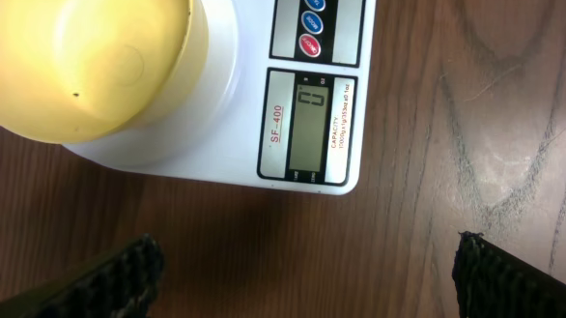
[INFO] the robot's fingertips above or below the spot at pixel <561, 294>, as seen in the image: above
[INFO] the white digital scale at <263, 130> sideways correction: 2.9 centimeters to the left
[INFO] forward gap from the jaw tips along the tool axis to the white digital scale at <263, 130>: 10.5 centimeters
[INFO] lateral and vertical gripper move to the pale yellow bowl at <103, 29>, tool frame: 12.2 centimeters to the left / 5.2 centimeters up
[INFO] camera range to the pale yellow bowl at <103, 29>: 18.4 centimeters
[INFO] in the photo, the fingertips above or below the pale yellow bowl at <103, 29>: below
